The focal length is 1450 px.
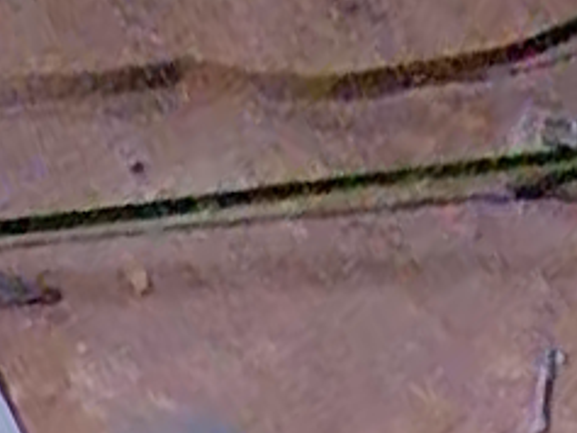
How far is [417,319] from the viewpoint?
66.2 cm

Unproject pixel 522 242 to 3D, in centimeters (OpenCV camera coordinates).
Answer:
(11.2, 1.2, 69.8)

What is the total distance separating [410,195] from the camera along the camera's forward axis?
0.707m

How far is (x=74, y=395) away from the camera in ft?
2.241

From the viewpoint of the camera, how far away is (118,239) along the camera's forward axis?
696 mm

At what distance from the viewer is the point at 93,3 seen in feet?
2.348

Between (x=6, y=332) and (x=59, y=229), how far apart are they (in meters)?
0.058

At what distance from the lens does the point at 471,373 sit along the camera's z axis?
2.139 ft

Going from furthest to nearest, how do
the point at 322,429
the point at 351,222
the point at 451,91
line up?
the point at 451,91
the point at 351,222
the point at 322,429

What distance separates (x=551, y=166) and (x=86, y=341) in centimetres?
24.3

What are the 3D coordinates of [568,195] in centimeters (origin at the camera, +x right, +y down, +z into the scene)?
(13.7, -1.0, 71.5)

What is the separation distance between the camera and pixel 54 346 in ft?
2.243

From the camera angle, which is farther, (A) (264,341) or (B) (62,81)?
(B) (62,81)

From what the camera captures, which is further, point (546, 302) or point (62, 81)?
point (62, 81)

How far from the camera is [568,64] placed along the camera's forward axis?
775 mm

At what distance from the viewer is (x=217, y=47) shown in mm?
829

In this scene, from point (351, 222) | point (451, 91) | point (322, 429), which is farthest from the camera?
point (451, 91)

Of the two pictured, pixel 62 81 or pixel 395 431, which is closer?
pixel 395 431

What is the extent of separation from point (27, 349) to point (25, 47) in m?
0.145

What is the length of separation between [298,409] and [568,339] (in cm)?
13.1

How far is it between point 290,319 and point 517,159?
0.147 metres

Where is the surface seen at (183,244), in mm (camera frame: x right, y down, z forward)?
(-50, 13, 693)

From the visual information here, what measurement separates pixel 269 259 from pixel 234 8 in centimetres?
19.3
